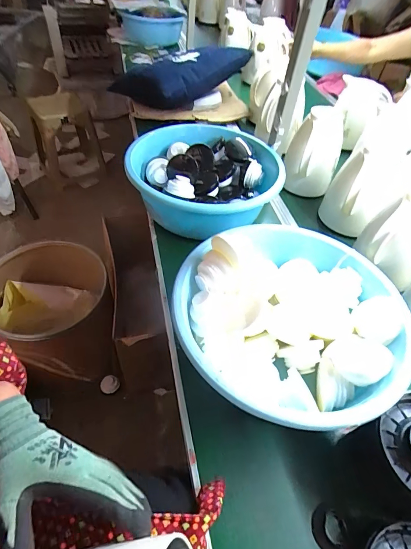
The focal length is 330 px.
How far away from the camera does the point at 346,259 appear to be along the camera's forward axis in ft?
1.998

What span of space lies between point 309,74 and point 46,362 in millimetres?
1393

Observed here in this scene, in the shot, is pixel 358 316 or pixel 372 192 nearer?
pixel 358 316

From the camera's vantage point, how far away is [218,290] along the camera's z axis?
54.9 cm

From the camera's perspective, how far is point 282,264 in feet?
2.106

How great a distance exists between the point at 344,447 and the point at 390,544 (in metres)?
0.120

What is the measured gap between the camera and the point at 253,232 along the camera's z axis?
624mm

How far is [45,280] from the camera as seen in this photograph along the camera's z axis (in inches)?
50.71

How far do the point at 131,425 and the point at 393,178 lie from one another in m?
1.164

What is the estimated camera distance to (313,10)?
0.580 metres

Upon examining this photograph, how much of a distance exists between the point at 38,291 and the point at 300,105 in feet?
3.443

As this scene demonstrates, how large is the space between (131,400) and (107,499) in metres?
1.007

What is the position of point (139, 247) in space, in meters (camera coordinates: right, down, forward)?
(-0.275, -0.110, 1.387)

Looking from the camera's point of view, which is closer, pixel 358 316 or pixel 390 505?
pixel 390 505

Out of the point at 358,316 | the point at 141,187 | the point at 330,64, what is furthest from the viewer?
the point at 330,64

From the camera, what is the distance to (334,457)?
50.6 cm

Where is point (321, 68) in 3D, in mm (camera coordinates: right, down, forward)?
(410, -730, 1181)

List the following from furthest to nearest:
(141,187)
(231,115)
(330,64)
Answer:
1. (330,64)
2. (231,115)
3. (141,187)

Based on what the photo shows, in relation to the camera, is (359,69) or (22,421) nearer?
(22,421)

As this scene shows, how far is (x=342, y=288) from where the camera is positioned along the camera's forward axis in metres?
0.596

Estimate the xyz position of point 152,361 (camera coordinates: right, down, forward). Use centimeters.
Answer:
(-19.8, 32.7, 125.2)

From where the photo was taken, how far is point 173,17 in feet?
2.661

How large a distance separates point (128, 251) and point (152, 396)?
1.942ft
